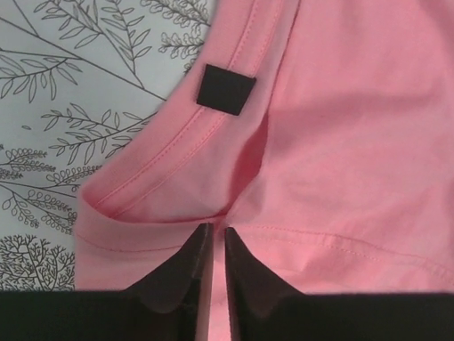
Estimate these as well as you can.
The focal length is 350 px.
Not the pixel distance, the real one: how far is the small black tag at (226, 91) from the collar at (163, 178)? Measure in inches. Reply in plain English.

Straight-line distance, the small black tag at (226, 91) to the collar at (163, 178): 1.8 in.

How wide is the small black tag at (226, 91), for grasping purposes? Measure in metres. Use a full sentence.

The true width of the small black tag at (226, 91) is 0.020 m.

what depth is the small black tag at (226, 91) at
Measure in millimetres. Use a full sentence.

The small black tag at (226, 91) is at a depth of 138 mm.

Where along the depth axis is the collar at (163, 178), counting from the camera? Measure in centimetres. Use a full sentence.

Seen from the camera, the collar at (163, 178) lies at a depth of 15.0 cm.

